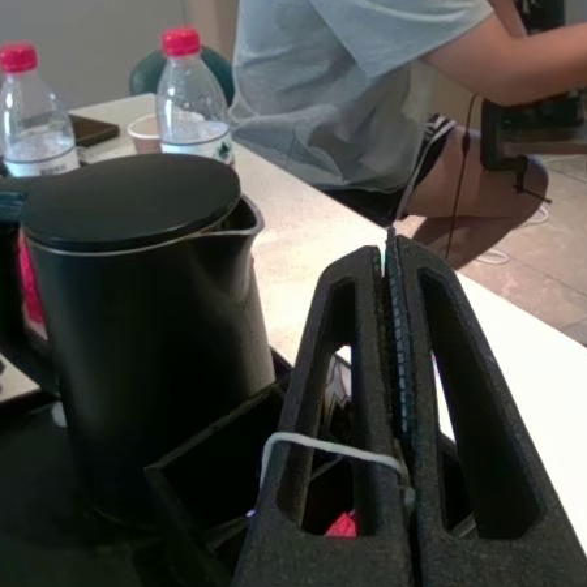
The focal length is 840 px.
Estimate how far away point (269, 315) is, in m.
0.703
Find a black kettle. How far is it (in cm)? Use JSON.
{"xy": [136, 226], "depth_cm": 41.9}
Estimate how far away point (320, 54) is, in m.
1.183
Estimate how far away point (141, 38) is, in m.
2.215
